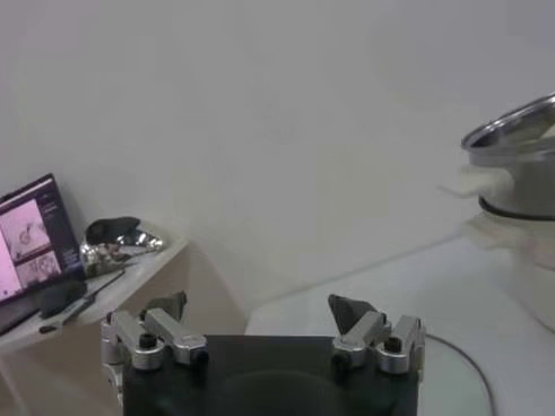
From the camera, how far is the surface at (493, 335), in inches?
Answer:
~18.1 inches
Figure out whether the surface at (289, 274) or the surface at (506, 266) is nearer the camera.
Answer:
The surface at (506, 266)
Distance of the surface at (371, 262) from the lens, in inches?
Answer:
~30.7 inches
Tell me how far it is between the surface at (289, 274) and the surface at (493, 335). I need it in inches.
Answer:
~16.5 inches
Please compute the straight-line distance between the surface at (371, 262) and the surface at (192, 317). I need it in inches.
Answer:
~16.7 inches
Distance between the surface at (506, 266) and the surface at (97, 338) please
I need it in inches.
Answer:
~35.0 inches
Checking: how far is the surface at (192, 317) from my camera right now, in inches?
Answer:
~33.9 inches
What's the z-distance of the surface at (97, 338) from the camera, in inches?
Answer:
~35.3 inches
